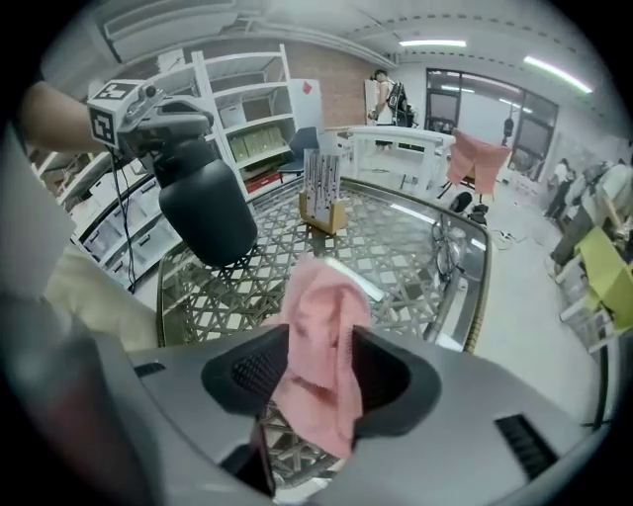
The estimated depth of the black kettle @ (205, 213) from the camera is nineteen centimetres.
The range from the camera to the point at (425, 318) is sixteen centimetres.
The camera's distance to the point at (264, 144) comes out to one hundred seventy-one centimetres.
Along the camera's viewing axis, the point at (333, 196) is twenty-five centimetres out.
Measured from the camera, the point at (266, 241) is thirty-one centimetres away.
The camera sees the point at (315, 177) at a depth of twenty-six centimetres.
